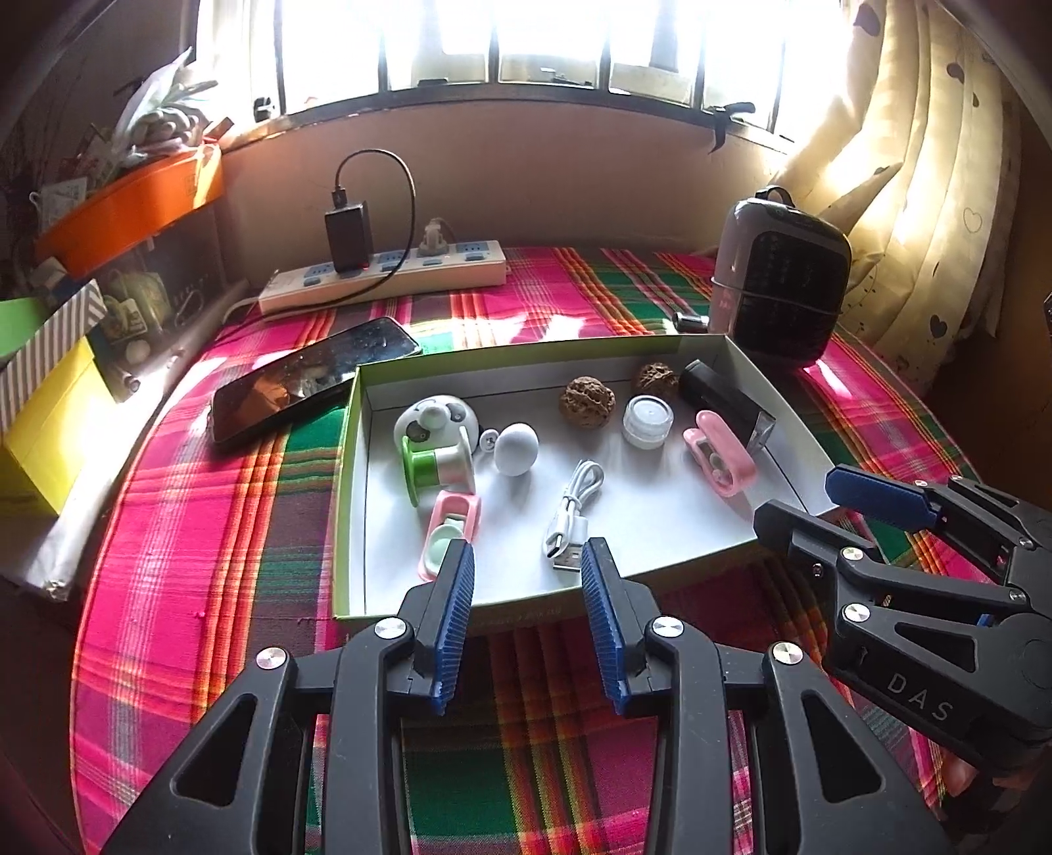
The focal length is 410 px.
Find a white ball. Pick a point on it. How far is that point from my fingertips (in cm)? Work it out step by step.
Where the fingertips would meet: at (525, 552), depth ≈ 13.1 cm
White ball: at (517, 449), depth ≈ 19.1 cm
Ahead = object depth - fingertip depth = 19.1 - 13.1 = 6.0 cm
Right of the fingertips ≈ -0.4 cm
Down from the fingertips ≈ -3.4 cm
Distance = √(ahead² + right² + down²) = √(6.0² + (-0.4)² + (-3.4)²) = 6.9 cm
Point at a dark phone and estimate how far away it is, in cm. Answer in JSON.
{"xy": [297, 384], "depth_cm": 24.1}
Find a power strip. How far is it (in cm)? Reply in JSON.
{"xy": [477, 262], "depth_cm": 35.2}
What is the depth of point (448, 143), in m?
0.387
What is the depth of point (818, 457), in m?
0.179
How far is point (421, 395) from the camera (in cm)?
23.3
